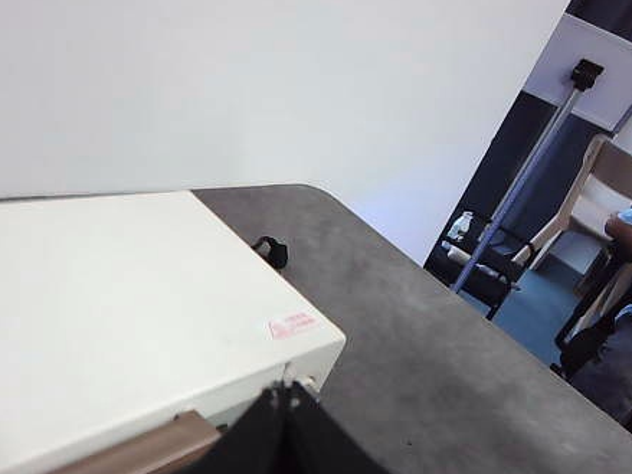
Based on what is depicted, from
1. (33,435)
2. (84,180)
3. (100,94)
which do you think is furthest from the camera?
(84,180)

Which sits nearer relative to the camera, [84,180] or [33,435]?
[33,435]

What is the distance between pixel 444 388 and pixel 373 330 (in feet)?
0.39

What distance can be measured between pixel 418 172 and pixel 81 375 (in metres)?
1.26

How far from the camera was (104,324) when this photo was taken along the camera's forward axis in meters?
0.38

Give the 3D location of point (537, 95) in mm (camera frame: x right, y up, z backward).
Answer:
(582, 370, -1781)

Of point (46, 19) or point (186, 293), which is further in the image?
point (46, 19)

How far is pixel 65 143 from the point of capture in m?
0.82

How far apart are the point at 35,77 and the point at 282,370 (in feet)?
1.65

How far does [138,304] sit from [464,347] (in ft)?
2.08

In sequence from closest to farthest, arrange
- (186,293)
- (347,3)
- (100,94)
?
(186,293), (100,94), (347,3)

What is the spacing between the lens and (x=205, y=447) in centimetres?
35.1

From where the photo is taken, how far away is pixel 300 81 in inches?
41.86

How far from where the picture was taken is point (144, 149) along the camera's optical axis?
0.91 m

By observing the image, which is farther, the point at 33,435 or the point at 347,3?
the point at 347,3

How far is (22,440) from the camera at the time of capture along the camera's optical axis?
29.4 cm

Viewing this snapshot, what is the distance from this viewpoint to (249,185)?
3.724 feet

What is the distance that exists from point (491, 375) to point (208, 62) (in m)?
0.58

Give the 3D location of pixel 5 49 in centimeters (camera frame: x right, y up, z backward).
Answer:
(-33.2, 20.0, -69.7)

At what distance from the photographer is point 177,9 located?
0.82 m

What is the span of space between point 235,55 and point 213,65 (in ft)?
0.12

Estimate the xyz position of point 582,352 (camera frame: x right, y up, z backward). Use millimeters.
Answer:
(768, -335, -1921)

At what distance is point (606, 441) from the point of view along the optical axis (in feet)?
2.88
